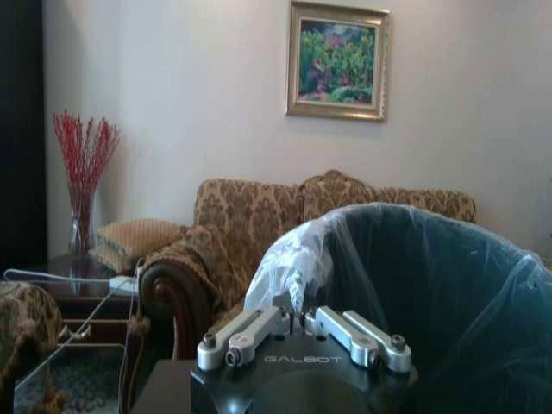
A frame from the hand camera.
Which is the closer of the two, the spot at pixel x=238, y=101 or the spot at pixel x=405, y=238?
spot at pixel x=405, y=238
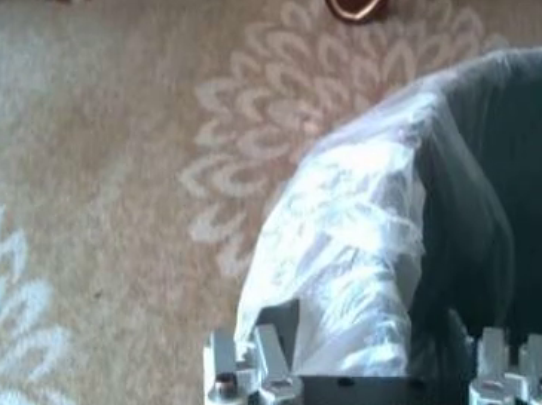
Which is the closer of the two, the spot at pixel x=242, y=21 or the spot at pixel x=538, y=60?
spot at pixel x=538, y=60
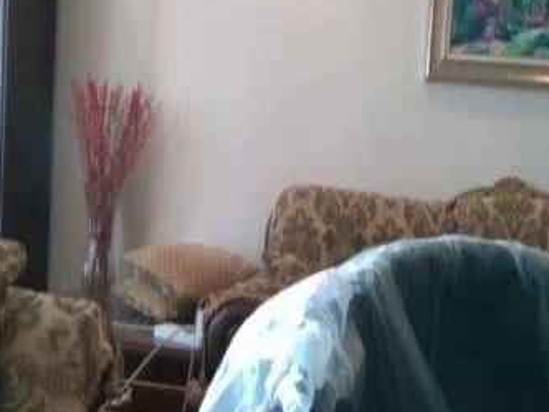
Which is the closer of the two, the spot at pixel x=14, y=187 or the spot at pixel x=351, y=303?
spot at pixel x=351, y=303
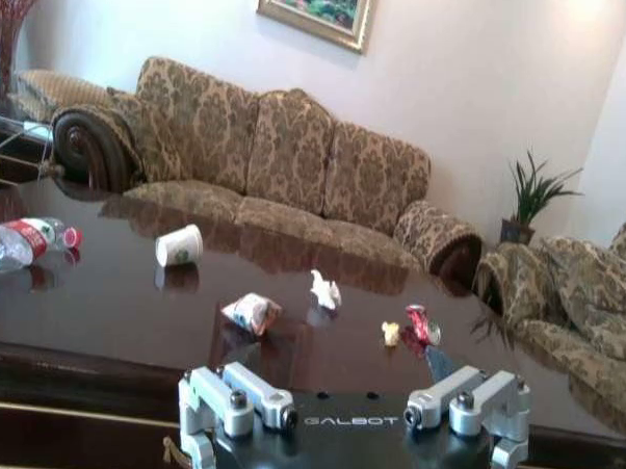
Which is the closer of the two, the spot at pixel x=503, y=256 or the can located at x=417, y=326?
can located at x=417, y=326
